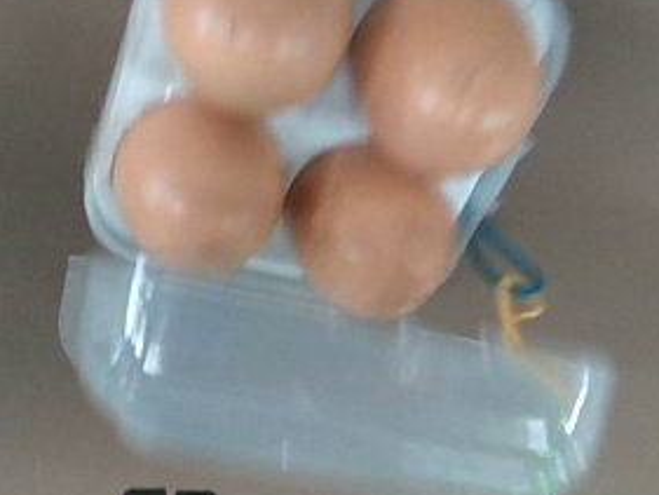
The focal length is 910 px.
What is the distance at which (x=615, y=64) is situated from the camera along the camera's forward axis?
0.883 ft

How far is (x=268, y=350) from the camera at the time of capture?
0.236m

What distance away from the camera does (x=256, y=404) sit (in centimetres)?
22.2

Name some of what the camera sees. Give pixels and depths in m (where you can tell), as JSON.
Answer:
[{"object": "box", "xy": [132, 26]}, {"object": "brown egg", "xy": [256, 12], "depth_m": 0.188}]

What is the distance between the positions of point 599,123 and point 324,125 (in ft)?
0.323

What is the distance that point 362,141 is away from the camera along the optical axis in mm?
229

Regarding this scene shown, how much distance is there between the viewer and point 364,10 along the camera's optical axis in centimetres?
20.8

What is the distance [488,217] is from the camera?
292 mm

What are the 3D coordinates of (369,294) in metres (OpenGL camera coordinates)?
(0.009, -0.011, -0.231)

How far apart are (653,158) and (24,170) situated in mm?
191

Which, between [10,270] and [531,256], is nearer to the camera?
[10,270]

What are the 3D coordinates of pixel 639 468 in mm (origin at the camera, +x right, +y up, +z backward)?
(121, -87, -380)

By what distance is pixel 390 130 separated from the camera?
21.0cm

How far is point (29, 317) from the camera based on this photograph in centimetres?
28.5

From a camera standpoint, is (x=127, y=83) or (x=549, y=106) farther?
(x=549, y=106)

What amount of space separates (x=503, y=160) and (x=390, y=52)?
0.152 feet

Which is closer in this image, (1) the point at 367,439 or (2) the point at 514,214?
(1) the point at 367,439

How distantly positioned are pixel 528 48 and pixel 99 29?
0.109 meters
